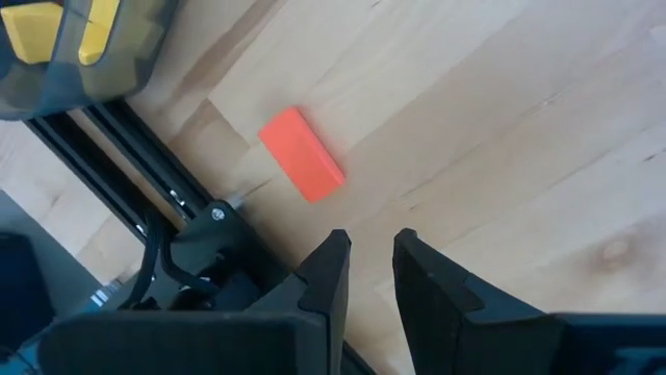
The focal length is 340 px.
Q1. Point (103, 296) is how far from the camera?
A1. 34.5 centimetres

Q2. Depth check: is point (225, 294) in front of point (22, 257) from the camera's point of view? Yes or no?
A2. Yes

Q3. For this image, determine the depth of point (94, 200).
A3. 30.5 centimetres

Q4. camera to point (444, 70) longer than camera to point (428, 199)? Yes or no?
A4. No

Q5. Point (102, 334) is how far from the camera?
A5. 3.5 centimetres

Q6. How far apart, point to point, are point (102, 334) and point (444, 70)?
A6. 20.2 centimetres

Q7. Judging from the image, how far is point (428, 199) from point (22, 257)?
A7. 42.8 centimetres

